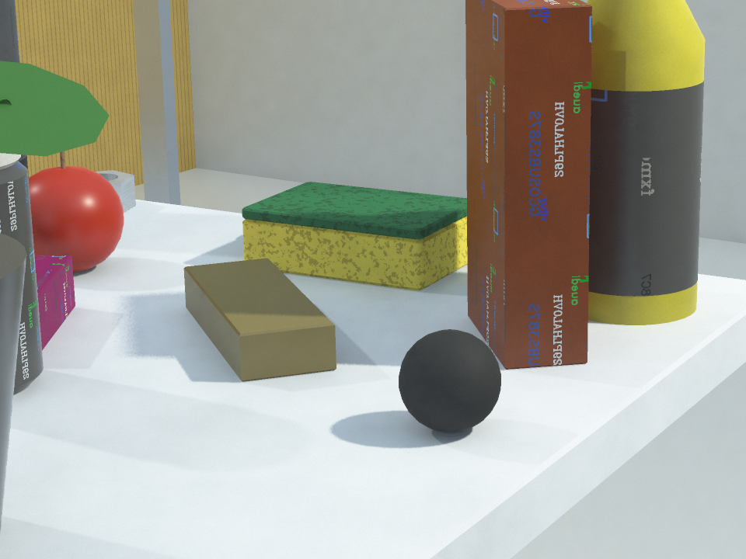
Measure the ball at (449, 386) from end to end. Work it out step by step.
Physical span: about 4.2 cm
Edge pixels: (449, 329), (449, 432)
Span in pixels = 432 - 329 = 103 px
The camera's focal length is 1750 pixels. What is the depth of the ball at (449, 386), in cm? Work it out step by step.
Depth = focal length * physical span / span in pixels = 1750 * 4.2 / 103 = 71.4 cm
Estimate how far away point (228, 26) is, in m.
5.154
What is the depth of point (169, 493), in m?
0.674
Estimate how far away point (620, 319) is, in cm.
86.4
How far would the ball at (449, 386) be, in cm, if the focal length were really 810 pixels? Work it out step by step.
Depth = focal length * physical span / span in pixels = 810 * 4.2 / 103 = 33.0 cm
